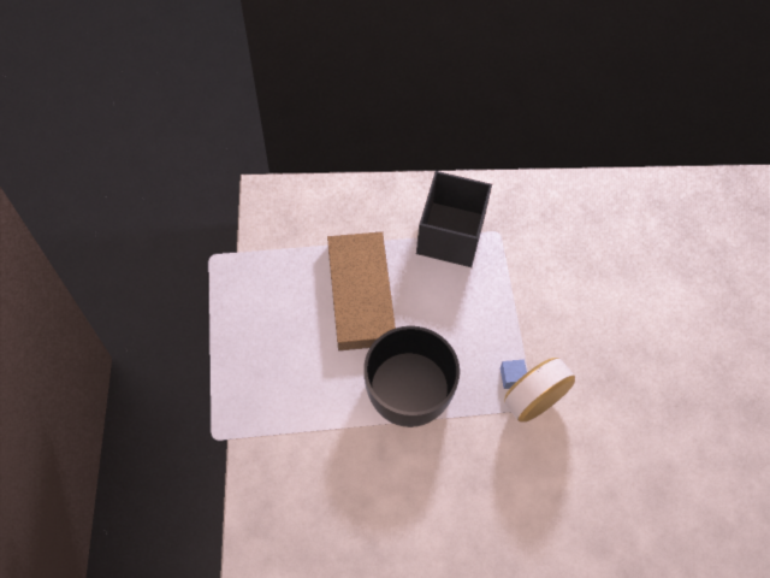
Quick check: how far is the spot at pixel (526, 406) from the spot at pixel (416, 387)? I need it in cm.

14.4

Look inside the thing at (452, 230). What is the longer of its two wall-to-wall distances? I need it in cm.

8.1

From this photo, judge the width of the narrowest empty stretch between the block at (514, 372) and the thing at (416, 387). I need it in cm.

6.2

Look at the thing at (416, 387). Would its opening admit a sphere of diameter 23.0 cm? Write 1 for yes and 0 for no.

0

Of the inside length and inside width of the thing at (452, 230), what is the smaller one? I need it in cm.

7.1

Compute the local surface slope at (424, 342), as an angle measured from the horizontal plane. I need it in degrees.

85

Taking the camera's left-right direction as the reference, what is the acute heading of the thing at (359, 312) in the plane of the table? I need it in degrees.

84

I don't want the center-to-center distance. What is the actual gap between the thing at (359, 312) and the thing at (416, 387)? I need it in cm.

0.6

